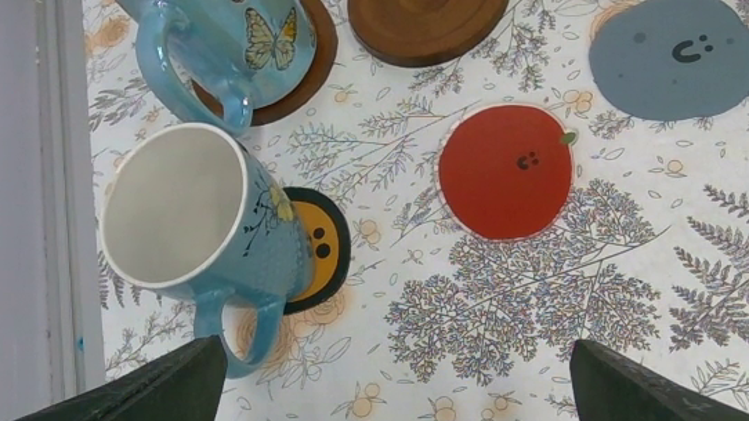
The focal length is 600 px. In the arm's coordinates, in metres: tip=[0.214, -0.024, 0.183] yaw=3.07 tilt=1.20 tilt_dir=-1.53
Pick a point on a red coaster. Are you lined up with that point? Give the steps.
Red coaster: at (505, 166)
Going straight down, the gripper lands at: (495, 411)
Offset right in the image ≈ 0.013 m
Offset up in the image ≈ 0.139 m
Image right, in the arm's axes = (cos(yaw), sin(yaw)) = (cos(3.07), sin(3.07)) = (-0.997, 0.072)
Image up, in the arm's axes = (-sin(yaw), cos(yaw)) = (-0.072, -0.997)
Move = offset right * image right + offset up * image up = 0.013 * (-0.997, 0.072) + 0.139 * (-0.072, -0.997) = (-0.023, -0.138) m
Goal = tip + move = (0.214, -0.024) + (-0.023, -0.138) = (0.191, -0.162) m
Distance to move = sqrt((-0.023)^2 + (-0.138)^2) = 0.140 m
Lined up (within 0.02 m)? 0.140 >= 0.02, so no
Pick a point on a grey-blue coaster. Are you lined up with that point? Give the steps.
Grey-blue coaster: at (675, 49)
Going straight down, the gripper lands at: (495, 411)
Offset right in the image ≈ 0.113 m
Offset up in the image ≈ 0.199 m
Image right, in the arm's axes = (cos(yaw), sin(yaw)) = (cos(3.07), sin(3.07)) = (-0.997, 0.072)
Image up, in the arm's axes = (-sin(yaw), cos(yaw)) = (-0.072, -0.997)
Move = offset right * image right + offset up * image up = 0.113 * (-0.997, 0.072) + 0.199 * (-0.072, -0.997) = (-0.127, -0.190) m
Goal = tip + move = (0.214, -0.024) + (-0.127, -0.190) = (0.087, -0.214) m
Distance to move = sqrt((-0.127)^2 + (-0.190)^2) = 0.229 m
Lined up (within 0.02 m)? 0.229 >= 0.02, so no
